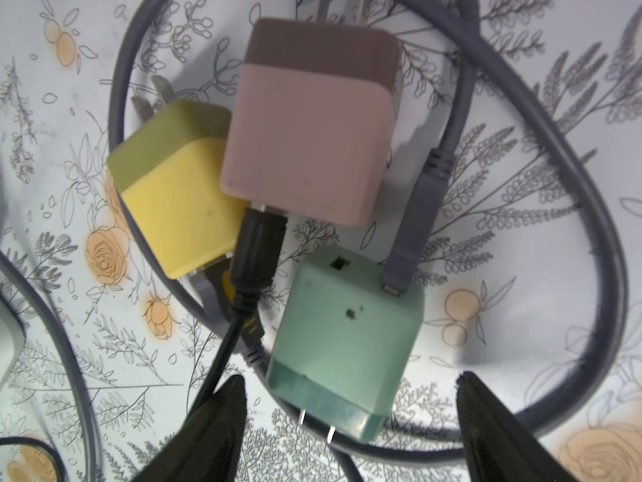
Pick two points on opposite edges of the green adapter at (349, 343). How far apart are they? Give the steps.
Real size ≈ 3.8 cm
Edge pixels: (282, 319), (406, 364)
Size in the image = √((406 − 282)² + (364 − 319)²) = 132 px
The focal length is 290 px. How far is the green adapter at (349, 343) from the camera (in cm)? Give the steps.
Distance from the camera = focal length × real size ÷ size in the image = 290 × 3.8 ÷ 132 = 8.3 cm
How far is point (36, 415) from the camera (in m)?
0.195
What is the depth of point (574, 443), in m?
0.099
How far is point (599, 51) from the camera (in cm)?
7.8
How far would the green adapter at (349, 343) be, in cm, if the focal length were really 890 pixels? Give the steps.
Distance from the camera = focal length × real size ÷ size in the image = 890 × 3.8 ÷ 132 = 25.6 cm
